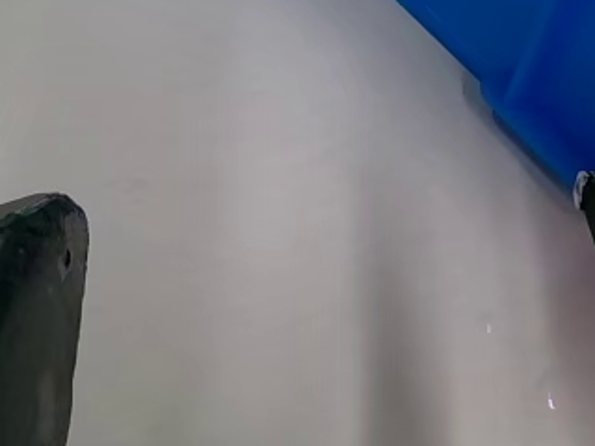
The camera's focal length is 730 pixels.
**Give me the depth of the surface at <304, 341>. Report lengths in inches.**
6.5 in.

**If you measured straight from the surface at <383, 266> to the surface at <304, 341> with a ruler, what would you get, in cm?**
2.7 cm.

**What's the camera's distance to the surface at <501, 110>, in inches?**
7.5 in.

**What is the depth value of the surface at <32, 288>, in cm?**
7.4 cm.

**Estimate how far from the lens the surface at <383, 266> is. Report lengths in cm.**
17.6 cm.

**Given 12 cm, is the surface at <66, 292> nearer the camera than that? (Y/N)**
Y.

